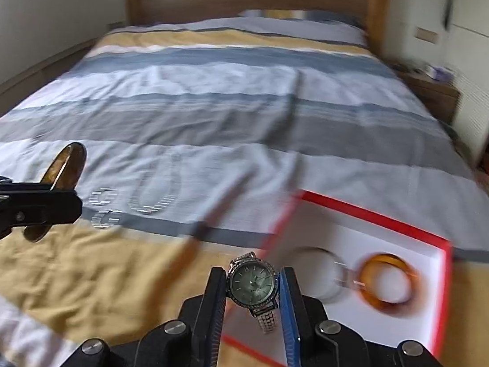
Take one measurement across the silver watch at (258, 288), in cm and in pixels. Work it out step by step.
True span ≈ 2.2 cm
Endpoints: (241, 306), (275, 271)
Apparent span = sqrt((275 - 241)^2 + (306 - 271)^2) = 49 px
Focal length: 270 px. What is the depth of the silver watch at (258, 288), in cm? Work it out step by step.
Distance from the camera = focal length * true span / apparent span = 270 * 2.2 / 49 = 12.1 cm
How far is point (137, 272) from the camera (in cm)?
30.2
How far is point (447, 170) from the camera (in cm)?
42.2
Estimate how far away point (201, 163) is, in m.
0.446
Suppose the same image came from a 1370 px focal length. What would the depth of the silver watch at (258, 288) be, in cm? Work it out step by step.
Distance from the camera = focal length * true span / apparent span = 1370 * 2.2 / 49 = 61.5 cm
